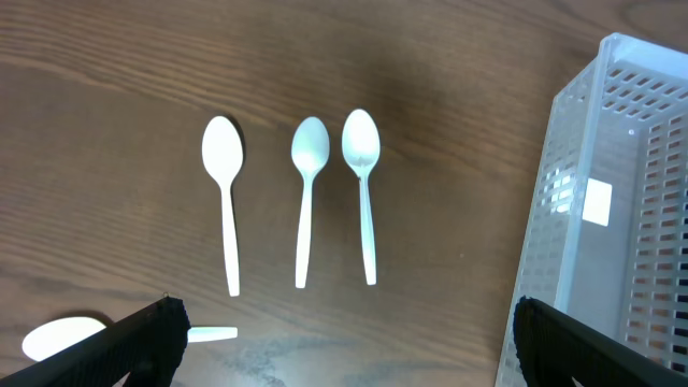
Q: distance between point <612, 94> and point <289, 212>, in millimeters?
346 mm
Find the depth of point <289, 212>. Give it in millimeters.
337 mm
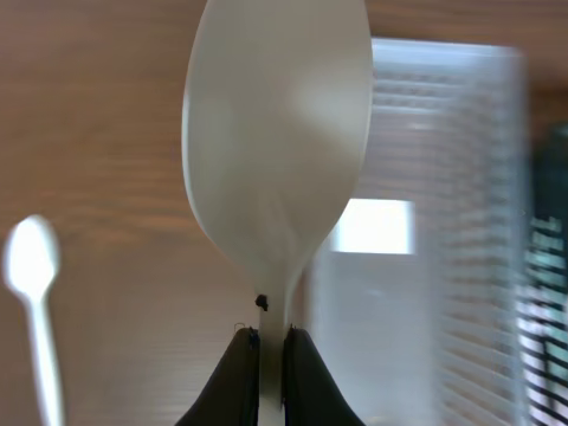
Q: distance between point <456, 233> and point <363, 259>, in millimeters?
80 mm
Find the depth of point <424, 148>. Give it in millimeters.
342 mm
